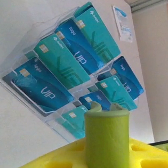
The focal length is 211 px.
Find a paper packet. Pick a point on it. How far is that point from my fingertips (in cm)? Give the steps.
Where the fingertips would meet: at (108, 148), depth ≈ 9.4 cm
Paper packet: at (121, 31), depth ≈ 63.8 cm
Ahead = object depth - fingertip depth = 63.8 - 9.4 = 54.4 cm
Right of the fingertips ≈ 4.8 cm
Down from the fingertips ≈ -15.3 cm
Total distance = √(ahead² + right² + down²) = √(54.4² + 4.8² + (-15.3)²) = 56.7 cm
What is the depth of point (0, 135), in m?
0.245
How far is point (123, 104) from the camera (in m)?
0.360
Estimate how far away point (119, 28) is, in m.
0.629
